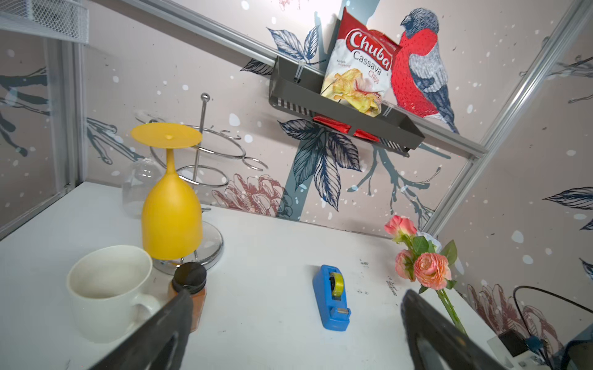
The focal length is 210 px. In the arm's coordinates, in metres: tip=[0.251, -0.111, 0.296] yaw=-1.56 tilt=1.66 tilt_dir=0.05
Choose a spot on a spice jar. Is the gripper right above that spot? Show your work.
Spice jar: at (190, 273)
Going straight down, the gripper lands: below the image
Gap right in the image ≈ -0.091 m
Gap up in the image ≈ 0.158 m
Image right, in the arm's axes = (cos(yaw), sin(yaw)) = (cos(-1.56), sin(-1.56)) = (0.011, -1.000)
Image up, in the arm's axes = (-sin(yaw), cos(yaw)) = (1.000, 0.011)
Move = gap right * image right + gap up * image up = -0.091 * (0.011, -1.000) + 0.158 * (1.000, 0.011) = (0.157, 0.093) m
Target = tip + move = (0.251, -0.111) + (0.157, 0.093) = (0.408, -0.018) m
Distance to move = sqrt(0.157^2 + 0.093^2) = 0.182 m
Lined up (within 0.02 m)? 0.182 >= 0.02, so no
